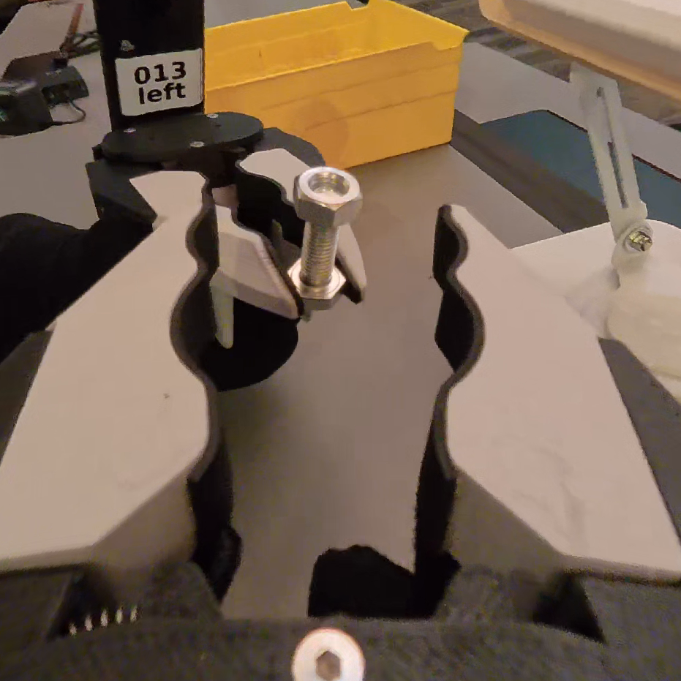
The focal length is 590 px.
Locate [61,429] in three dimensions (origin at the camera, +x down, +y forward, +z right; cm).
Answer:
(1.1, 7.7, -3.6)

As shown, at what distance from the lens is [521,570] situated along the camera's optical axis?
70 millimetres

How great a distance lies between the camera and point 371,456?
0.295m

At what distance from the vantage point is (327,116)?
0.479 meters

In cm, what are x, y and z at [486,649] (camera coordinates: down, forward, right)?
(2.6, 5.5, 1.2)

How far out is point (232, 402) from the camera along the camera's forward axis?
331 millimetres

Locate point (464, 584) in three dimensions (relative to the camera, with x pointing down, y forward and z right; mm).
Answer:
(24, 64, 12)

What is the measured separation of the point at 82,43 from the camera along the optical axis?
1044mm

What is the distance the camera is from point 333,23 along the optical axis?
2.023 feet

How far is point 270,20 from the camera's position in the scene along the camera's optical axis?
59.7 centimetres

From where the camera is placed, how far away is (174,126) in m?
0.261

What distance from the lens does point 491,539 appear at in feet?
0.237
